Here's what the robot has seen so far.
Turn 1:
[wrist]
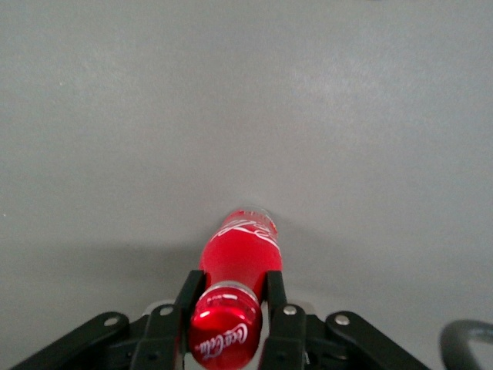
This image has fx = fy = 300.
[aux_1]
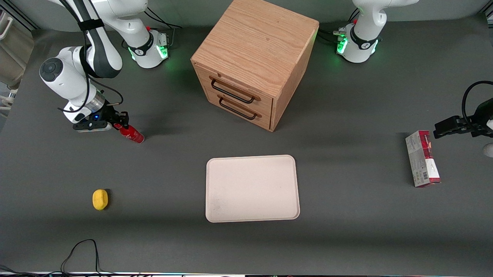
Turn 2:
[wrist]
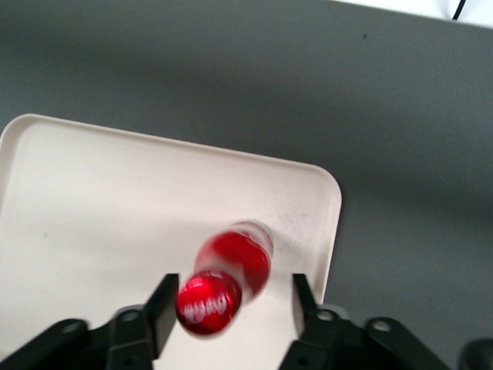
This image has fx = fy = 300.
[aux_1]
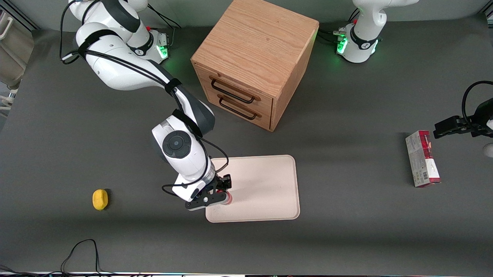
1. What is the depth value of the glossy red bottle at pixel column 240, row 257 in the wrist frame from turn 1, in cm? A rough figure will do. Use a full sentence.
Judging by eye, the glossy red bottle at pixel column 240, row 257 in the wrist frame from turn 1 is 15cm from the camera.
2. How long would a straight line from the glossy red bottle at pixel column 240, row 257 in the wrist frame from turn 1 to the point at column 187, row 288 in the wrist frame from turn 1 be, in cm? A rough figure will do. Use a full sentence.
The direct distance between the glossy red bottle at pixel column 240, row 257 in the wrist frame from turn 1 and the point at column 187, row 288 in the wrist frame from turn 1 works out to 3cm.
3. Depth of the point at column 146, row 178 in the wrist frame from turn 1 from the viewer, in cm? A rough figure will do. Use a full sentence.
Looking through the camera, the point at column 146, row 178 in the wrist frame from turn 1 is about 29cm away.
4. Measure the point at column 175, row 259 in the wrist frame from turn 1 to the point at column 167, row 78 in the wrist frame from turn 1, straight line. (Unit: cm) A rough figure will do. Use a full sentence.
Measured point to point, the point at column 175, row 259 in the wrist frame from turn 1 and the point at column 167, row 78 in the wrist frame from turn 1 are 18cm apart.
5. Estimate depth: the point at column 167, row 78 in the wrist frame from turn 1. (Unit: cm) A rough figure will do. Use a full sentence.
The depth of the point at column 167, row 78 in the wrist frame from turn 1 is 29cm.
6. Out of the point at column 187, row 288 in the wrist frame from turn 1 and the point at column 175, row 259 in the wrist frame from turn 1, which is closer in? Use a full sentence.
Of the point at column 187, row 288 in the wrist frame from turn 1 and the point at column 175, row 259 in the wrist frame from turn 1, the camera is closer to the point at column 187, row 288 in the wrist frame from turn 1.
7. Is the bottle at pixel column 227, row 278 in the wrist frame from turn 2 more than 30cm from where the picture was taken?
No.
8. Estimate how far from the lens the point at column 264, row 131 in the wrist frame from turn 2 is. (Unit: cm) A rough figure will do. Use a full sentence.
Looking through the camera, the point at column 264, row 131 in the wrist frame from turn 2 is about 31cm away.
